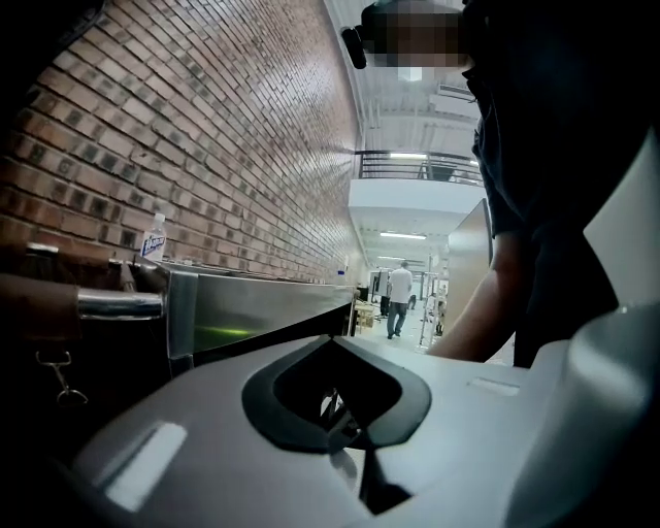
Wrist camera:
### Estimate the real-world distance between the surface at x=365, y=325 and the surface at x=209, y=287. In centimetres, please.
The distance is about 423.8 centimetres.

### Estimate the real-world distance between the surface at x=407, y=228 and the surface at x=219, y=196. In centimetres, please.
The distance is about 392.7 centimetres.

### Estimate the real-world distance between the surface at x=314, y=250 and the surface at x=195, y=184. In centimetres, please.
The distance is about 119.3 centimetres.

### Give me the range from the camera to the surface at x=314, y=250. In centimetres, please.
The depth is 156.5 centimetres.

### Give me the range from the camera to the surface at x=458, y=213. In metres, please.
2.253 metres.

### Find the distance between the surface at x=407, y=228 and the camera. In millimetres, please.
3600 millimetres or so.

